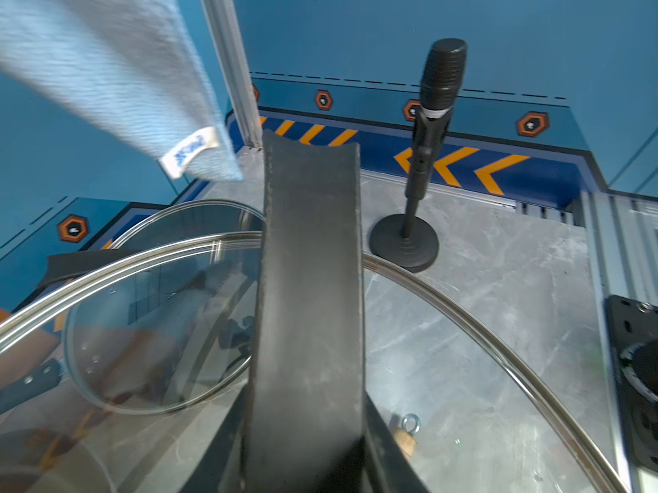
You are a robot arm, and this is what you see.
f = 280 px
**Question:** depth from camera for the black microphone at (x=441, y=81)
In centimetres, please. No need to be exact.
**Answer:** The depth is 32 centimetres.

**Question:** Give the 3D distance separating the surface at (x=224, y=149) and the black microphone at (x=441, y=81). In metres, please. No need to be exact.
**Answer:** 0.26 metres or so.

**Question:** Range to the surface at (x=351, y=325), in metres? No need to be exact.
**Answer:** 0.08 metres or so.

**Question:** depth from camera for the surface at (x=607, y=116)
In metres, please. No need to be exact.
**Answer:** Roughly 0.46 metres.

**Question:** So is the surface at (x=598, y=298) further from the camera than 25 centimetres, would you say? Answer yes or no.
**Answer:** Yes.

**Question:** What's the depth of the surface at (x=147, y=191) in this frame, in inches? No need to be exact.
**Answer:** About 20 inches from the camera.

